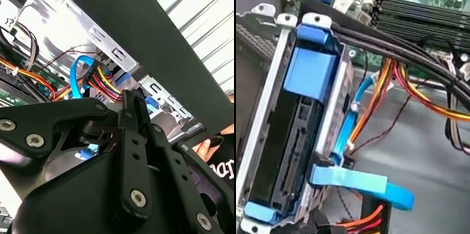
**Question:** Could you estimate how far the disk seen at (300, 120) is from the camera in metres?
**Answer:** About 0.203 m

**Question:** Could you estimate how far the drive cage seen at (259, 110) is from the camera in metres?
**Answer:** About 0.204 m

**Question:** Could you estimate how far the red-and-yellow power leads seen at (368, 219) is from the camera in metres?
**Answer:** About 0.196 m

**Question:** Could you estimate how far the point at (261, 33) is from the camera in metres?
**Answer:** About 0.240 m

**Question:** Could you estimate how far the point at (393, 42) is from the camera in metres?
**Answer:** About 0.278 m

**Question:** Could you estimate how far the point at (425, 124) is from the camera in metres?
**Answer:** About 0.351 m

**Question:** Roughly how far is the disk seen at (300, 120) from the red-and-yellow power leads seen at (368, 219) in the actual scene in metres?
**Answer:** About 0.066 m

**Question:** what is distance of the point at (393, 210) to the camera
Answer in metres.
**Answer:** About 0.345 m

